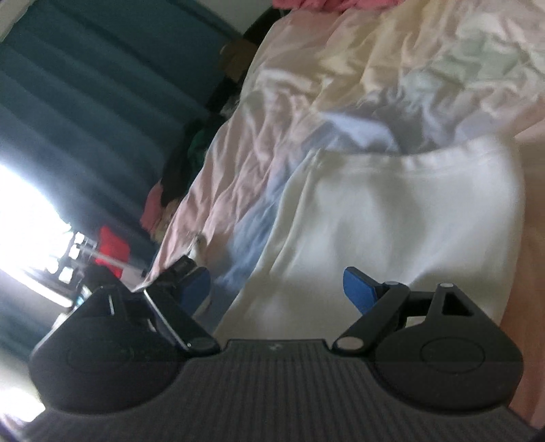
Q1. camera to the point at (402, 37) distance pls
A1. 11.2 in

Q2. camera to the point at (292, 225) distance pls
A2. 10.4 in

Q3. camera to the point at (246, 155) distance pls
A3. 19.3 in

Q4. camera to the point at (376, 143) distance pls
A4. 9.9 in

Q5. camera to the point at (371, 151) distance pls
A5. 10.1 in

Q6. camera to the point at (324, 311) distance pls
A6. 7.6 in

